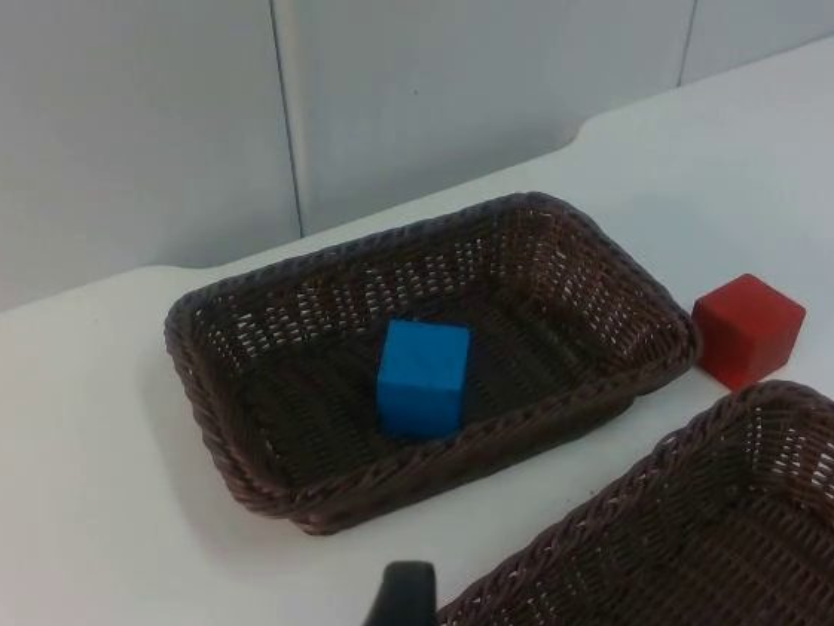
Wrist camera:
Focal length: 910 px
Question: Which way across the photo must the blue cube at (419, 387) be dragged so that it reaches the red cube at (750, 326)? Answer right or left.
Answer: Right

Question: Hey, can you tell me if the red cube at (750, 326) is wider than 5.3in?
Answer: No

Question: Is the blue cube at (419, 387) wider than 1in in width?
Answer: Yes

